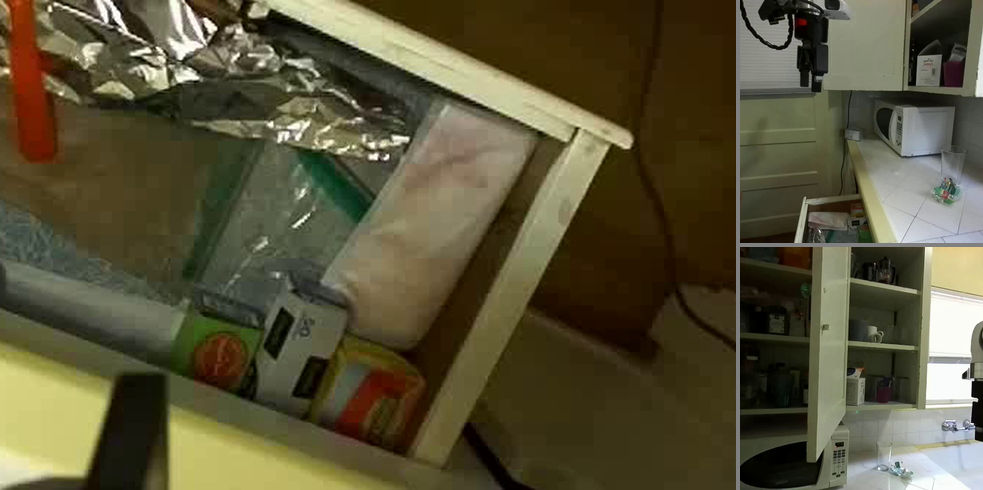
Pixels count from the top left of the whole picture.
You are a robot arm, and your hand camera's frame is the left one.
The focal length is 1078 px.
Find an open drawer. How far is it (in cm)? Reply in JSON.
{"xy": [445, 69], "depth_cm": 60.5}
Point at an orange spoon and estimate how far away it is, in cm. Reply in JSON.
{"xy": [28, 79], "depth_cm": 64.6}
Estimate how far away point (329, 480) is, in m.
0.550
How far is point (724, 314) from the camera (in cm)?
150.5
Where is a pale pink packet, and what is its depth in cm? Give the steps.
Position in the image: (438, 213)
Edges: (379, 195), (475, 253)
Apparent span = sqrt((475 - 379)^2 + (253 - 195)^2) = 112 px
Actual span ≈ 7.2 cm
Distance = focal length * actual span / apparent span = 1078 * 7.2 / 112 = 69.3 cm
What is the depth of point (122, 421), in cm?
13.9
